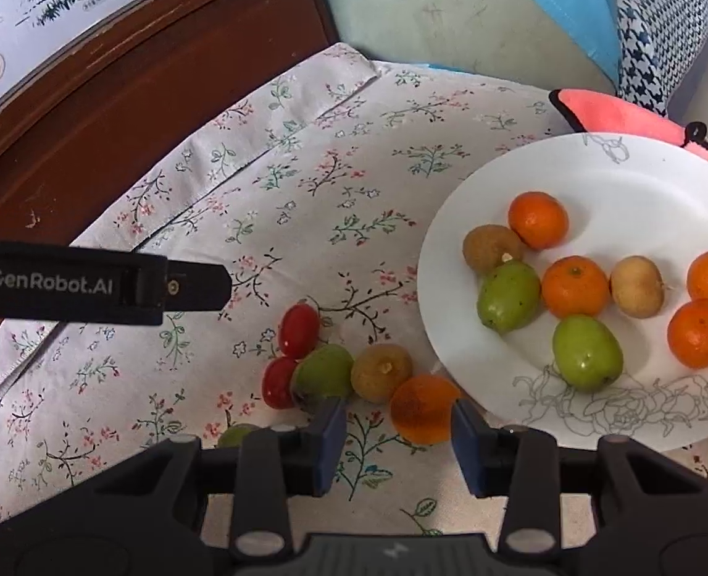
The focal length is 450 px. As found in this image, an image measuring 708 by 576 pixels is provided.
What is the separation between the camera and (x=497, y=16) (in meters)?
0.341

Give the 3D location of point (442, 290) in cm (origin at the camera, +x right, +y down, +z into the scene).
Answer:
(4.4, 0.1, 23.0)

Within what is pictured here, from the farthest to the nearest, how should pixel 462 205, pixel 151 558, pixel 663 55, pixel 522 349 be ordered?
pixel 663 55
pixel 462 205
pixel 522 349
pixel 151 558

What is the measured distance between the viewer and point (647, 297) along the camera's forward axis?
0.561 feet

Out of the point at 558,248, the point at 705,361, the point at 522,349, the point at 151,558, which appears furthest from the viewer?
the point at 558,248

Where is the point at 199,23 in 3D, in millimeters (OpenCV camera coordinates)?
(-149, -246, 361)

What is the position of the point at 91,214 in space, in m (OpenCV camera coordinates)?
(-0.238, -0.067, 0.362)

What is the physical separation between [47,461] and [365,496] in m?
0.231

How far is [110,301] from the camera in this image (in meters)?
0.113

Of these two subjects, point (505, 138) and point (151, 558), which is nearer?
point (151, 558)

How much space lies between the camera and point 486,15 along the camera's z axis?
34.8cm

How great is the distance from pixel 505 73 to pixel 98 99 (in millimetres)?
366

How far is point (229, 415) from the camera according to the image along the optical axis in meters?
0.233

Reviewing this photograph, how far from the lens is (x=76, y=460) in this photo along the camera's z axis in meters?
0.245

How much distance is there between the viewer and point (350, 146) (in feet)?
1.195

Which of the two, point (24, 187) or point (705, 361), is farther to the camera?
point (24, 187)

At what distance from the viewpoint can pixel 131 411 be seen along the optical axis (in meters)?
0.256

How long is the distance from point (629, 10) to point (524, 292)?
13.46 inches

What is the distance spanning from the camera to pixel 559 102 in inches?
11.13

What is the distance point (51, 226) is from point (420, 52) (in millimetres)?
396

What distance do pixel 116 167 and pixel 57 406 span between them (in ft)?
0.689

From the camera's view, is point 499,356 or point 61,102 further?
point 61,102

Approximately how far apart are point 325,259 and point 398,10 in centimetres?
30.3
